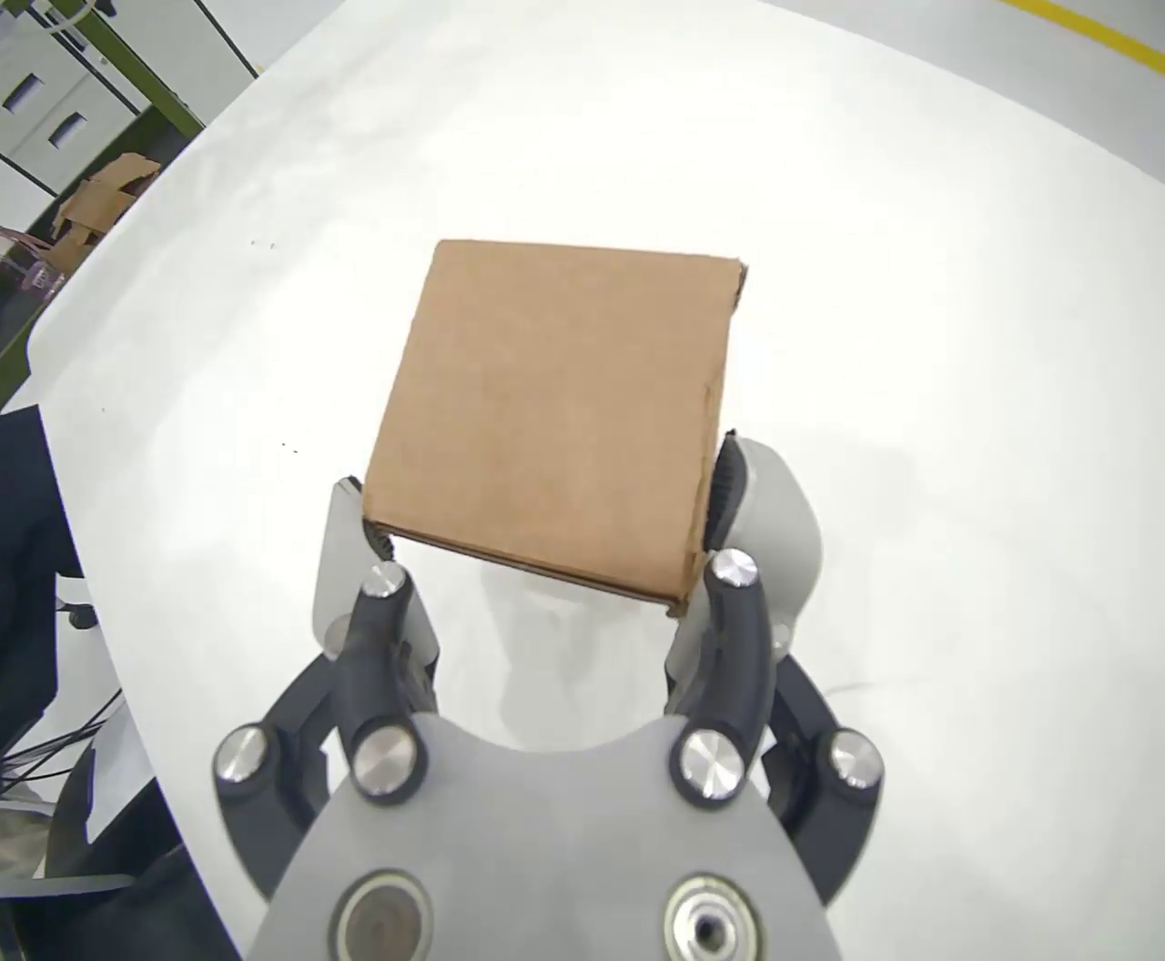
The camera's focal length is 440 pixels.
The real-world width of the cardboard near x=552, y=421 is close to 79 mm.
